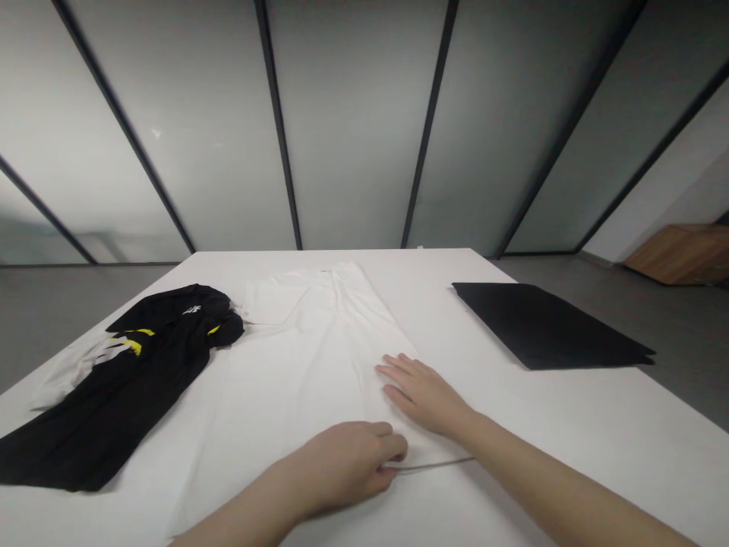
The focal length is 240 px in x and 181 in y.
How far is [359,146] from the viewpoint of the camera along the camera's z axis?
1.718 m

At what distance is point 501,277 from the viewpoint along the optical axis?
86.7cm

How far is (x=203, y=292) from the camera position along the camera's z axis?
686mm

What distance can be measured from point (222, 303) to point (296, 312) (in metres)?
0.213

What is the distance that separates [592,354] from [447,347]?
31.6 cm

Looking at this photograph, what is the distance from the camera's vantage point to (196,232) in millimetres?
2103

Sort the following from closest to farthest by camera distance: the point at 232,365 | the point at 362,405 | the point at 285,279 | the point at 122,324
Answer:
the point at 362,405 < the point at 232,365 < the point at 122,324 < the point at 285,279

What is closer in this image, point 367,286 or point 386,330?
point 386,330

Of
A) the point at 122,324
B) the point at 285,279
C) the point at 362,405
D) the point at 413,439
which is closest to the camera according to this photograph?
the point at 413,439

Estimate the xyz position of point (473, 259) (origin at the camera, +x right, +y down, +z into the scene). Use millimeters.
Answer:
(422, -72, 962)

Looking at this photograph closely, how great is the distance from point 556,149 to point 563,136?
0.113m

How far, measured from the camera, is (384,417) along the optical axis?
0.390m

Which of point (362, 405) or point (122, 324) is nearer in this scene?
point (362, 405)

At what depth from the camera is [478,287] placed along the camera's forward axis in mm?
798

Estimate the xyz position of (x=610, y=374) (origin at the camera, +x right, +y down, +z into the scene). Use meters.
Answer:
(0.485, 0.268, 0.509)

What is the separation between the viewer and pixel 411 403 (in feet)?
1.272

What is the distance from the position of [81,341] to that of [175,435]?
40.5 cm

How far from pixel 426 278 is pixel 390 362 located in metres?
0.419

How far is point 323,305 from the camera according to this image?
2.155 ft

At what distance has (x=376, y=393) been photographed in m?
0.426

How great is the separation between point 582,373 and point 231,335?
2.415 feet

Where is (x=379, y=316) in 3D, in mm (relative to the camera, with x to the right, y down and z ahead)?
(38, 152, 625)

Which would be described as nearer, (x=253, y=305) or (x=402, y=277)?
(x=253, y=305)
